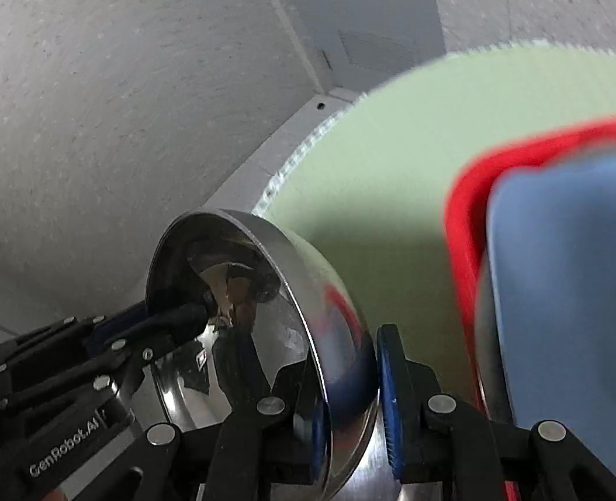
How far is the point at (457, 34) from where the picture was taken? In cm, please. 87.1 centimetres
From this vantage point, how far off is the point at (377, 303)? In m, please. 0.237 metres
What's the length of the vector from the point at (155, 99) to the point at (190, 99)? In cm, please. 16.2 centimetres
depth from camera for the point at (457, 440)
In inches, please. 2.4 inches
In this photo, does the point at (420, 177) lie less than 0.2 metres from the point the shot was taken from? no
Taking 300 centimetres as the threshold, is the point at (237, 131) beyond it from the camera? no
